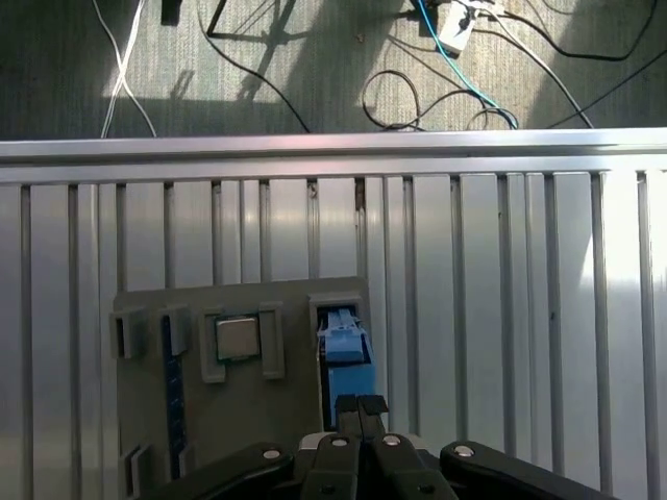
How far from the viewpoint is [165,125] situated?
3.912 feet

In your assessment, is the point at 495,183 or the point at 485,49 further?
the point at 485,49

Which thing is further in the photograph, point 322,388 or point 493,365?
point 493,365

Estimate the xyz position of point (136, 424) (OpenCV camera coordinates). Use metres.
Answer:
(-0.157, 0.137, 0.330)

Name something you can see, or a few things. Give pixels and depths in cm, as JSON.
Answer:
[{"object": "processor chip", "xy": [238, 335], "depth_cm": 32.3}, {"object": "disk", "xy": [343, 357], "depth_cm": 18.3}, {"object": "grey holder", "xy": [251, 427], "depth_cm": 32.9}, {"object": "slatted desk", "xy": [500, 314], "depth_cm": 34.5}]

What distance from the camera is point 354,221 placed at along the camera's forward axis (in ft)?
1.138

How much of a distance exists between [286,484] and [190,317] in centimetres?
25.0

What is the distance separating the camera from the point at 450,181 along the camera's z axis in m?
0.352

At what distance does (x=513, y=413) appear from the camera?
1.126ft

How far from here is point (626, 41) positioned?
1.219 m

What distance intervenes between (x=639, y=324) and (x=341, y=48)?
3.624 feet

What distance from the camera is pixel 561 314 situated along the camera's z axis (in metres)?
0.346

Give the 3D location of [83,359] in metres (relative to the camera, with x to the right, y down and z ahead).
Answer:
(-0.205, 0.087, 0.340)

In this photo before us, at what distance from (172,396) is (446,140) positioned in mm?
300

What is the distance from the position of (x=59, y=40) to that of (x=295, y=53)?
2.266 feet

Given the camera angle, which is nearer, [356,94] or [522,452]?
[522,452]

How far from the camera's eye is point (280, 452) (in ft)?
0.347

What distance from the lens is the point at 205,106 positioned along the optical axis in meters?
1.194
